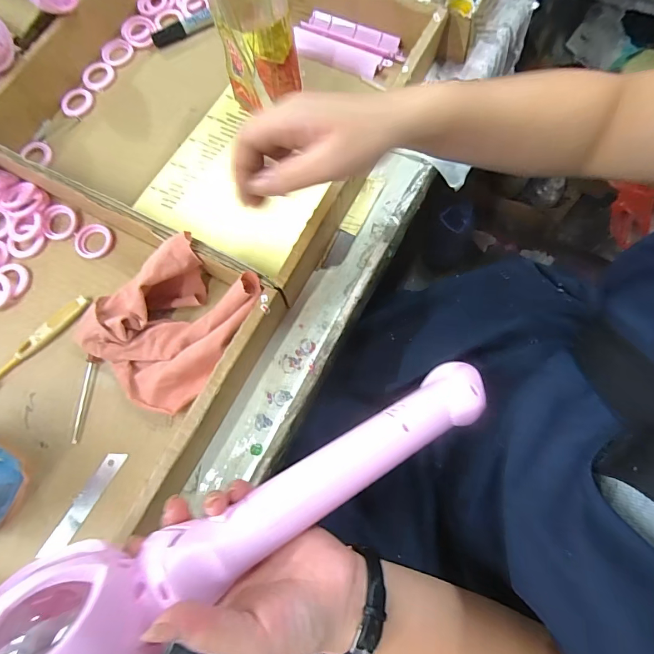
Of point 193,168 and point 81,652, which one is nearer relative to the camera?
point 81,652

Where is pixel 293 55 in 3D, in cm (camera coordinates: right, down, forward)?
(-3.3, -26.3, 38.3)

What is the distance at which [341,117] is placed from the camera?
24.6cm

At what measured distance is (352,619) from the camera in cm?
23.4

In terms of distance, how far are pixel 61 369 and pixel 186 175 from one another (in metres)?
0.226

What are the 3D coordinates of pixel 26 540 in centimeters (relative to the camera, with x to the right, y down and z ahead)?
(-25.0, 17.8, 32.9)

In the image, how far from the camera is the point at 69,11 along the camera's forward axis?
0.423 metres

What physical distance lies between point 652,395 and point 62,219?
1.697 feet

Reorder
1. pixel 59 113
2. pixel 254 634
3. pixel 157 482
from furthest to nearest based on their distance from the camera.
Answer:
1. pixel 59 113
2. pixel 157 482
3. pixel 254 634

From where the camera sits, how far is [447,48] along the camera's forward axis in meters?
0.444

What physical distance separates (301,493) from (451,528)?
0.193m

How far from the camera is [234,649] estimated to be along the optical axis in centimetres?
19.6

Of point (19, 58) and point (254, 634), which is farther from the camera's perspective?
point (19, 58)

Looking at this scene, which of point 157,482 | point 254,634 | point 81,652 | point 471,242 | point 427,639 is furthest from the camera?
point 471,242

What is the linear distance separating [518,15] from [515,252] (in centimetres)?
76.0

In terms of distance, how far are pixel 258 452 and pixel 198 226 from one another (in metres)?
0.226

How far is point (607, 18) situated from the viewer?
0.670 metres

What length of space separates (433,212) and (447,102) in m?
0.698

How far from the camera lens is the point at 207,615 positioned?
19.8cm

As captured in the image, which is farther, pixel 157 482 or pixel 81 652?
pixel 157 482

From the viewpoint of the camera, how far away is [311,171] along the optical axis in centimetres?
25.4

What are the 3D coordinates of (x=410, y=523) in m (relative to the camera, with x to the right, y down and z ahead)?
(0.094, 0.221, 0.445)

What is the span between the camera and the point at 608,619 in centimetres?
16.2
